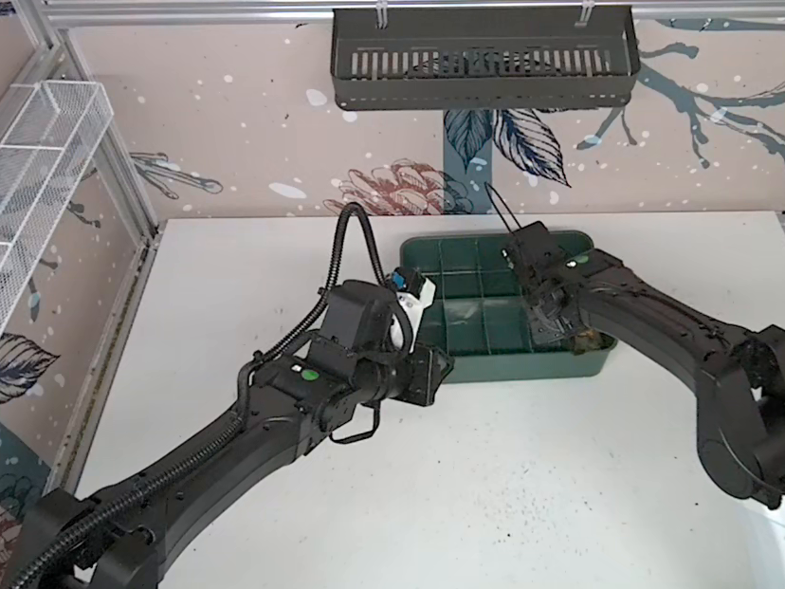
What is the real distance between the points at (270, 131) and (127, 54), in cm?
23.2
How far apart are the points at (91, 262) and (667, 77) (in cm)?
95.9
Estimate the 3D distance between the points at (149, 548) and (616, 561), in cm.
61.5
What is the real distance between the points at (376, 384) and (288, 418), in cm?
14.8
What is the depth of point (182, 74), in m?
1.050
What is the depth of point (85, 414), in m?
1.045
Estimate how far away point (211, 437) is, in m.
0.531
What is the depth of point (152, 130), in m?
1.107
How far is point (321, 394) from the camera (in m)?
0.606
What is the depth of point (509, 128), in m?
1.135
